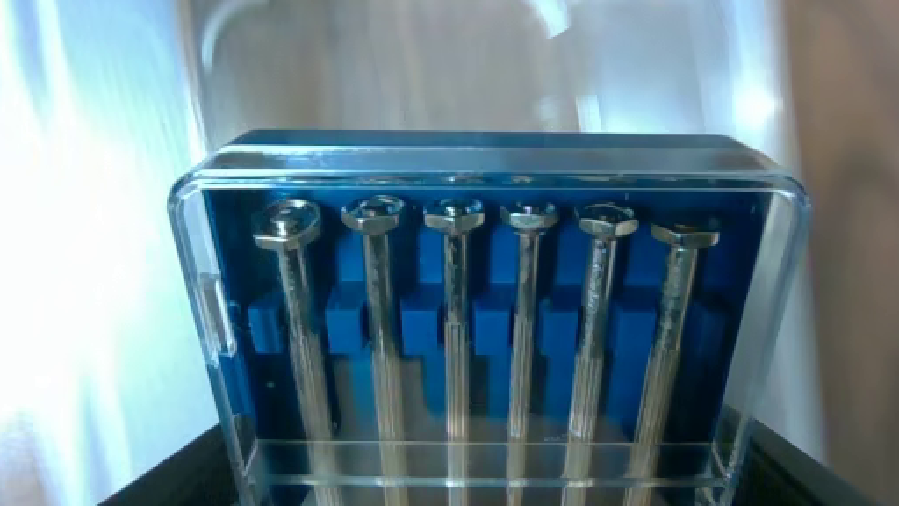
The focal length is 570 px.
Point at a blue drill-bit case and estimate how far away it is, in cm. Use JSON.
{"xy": [687, 178], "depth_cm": 6.3}
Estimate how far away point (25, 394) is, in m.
0.212
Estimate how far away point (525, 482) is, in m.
0.081
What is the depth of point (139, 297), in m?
0.218
